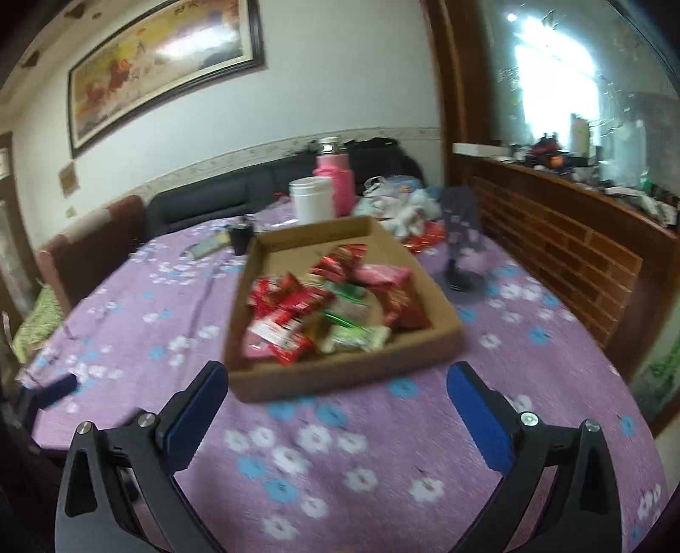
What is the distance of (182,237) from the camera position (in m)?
0.663

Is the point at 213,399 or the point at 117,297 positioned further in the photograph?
the point at 117,297

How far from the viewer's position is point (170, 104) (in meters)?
1.221

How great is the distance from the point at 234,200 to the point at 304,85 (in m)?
0.899

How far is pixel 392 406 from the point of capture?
18.8cm

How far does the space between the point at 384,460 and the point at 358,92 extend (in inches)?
73.71

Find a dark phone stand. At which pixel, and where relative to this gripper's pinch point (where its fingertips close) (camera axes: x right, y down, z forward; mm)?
(458,280), offset (155, -43, 183)

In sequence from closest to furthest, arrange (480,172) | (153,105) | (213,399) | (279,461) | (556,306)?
(213,399) < (279,461) < (556,306) < (480,172) < (153,105)

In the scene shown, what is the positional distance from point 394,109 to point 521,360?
180.7cm

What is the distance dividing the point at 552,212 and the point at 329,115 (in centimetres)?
143.4

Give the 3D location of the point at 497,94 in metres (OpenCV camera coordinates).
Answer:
(0.879, -1.054, 0.935)

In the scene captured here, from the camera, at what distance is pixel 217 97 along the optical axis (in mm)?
1282

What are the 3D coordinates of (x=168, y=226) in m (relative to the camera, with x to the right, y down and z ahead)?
(-1.123, -0.399, 1.434)

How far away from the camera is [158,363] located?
9.79 inches

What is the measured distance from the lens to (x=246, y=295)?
31.2cm

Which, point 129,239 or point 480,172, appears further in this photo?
point 129,239

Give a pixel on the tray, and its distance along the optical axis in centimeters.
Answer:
(340, 374), 19.6 centimeters

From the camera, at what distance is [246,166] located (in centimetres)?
150.4

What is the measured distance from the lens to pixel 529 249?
797 mm
